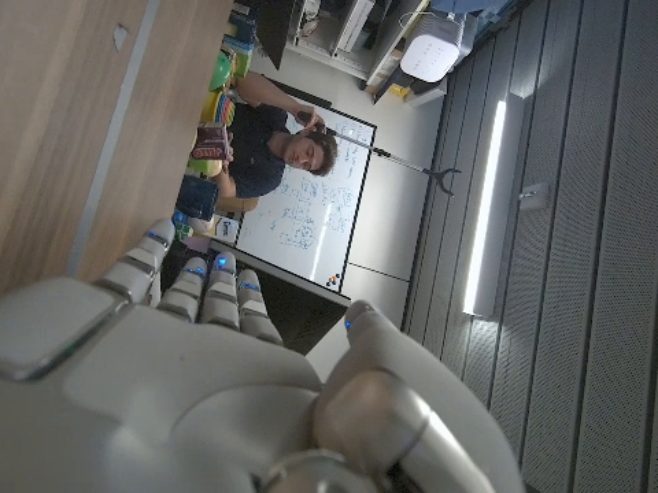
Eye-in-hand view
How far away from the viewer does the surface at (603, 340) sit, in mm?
1323 millimetres.
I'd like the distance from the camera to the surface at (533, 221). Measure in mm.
1728 millimetres.
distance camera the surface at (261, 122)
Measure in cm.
131.3 centimetres.
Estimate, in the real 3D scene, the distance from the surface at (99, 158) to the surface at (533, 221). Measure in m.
1.933 metres.
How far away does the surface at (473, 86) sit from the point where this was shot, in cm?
238.0 centimetres.
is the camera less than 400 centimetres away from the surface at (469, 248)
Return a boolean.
True
